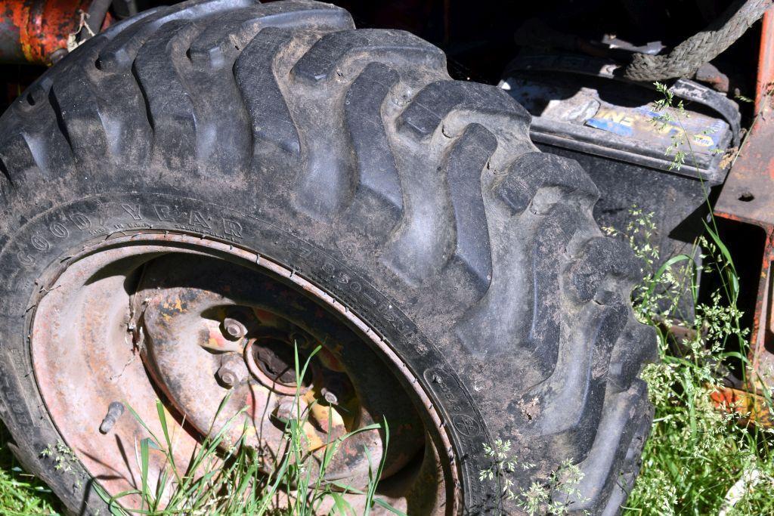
**Can u tell how long the battery located at (632, 142) is**
About 0.9 ft.

